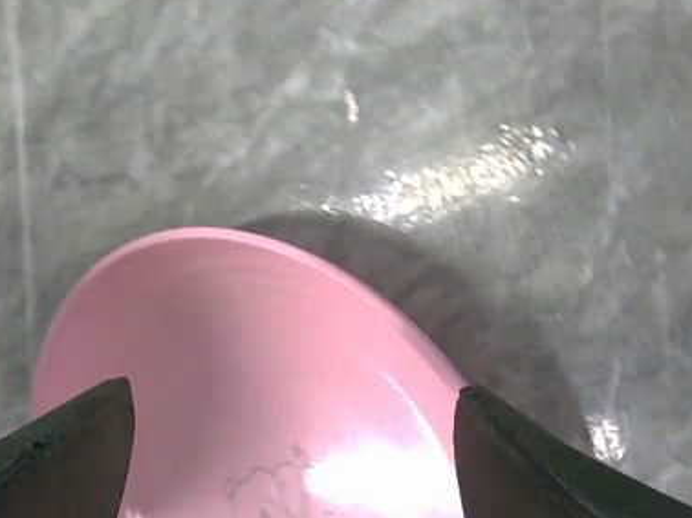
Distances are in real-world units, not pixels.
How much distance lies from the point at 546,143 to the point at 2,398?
267 mm

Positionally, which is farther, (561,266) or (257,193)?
(257,193)

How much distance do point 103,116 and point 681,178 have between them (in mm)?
192

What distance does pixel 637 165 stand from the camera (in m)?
0.170

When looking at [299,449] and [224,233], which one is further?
[299,449]

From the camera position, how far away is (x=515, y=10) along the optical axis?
0.181 metres

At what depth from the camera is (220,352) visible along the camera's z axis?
0.229 metres

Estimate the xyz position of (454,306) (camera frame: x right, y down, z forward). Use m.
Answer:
(0.030, 0.013, 0.198)

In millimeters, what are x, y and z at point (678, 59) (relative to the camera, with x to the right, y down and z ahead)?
(73, -44, 164)

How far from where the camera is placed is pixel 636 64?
16.8 cm

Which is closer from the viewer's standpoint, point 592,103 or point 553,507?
point 553,507

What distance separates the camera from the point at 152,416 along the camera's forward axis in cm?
25.2

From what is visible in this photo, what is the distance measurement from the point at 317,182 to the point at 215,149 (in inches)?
1.62

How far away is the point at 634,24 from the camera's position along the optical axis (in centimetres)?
16.8

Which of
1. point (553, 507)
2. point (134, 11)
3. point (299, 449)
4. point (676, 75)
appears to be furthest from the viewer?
point (134, 11)

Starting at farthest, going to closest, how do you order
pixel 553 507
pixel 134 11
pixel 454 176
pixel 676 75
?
1. pixel 134 11
2. pixel 454 176
3. pixel 676 75
4. pixel 553 507

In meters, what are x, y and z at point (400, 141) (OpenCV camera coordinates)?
(0.015, -0.032, 0.201)

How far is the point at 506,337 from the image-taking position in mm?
192

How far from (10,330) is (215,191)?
0.139m

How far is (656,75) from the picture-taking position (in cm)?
16.6

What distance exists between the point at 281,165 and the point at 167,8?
0.068 metres

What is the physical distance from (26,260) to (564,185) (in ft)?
0.727

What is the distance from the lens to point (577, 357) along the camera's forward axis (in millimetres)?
182
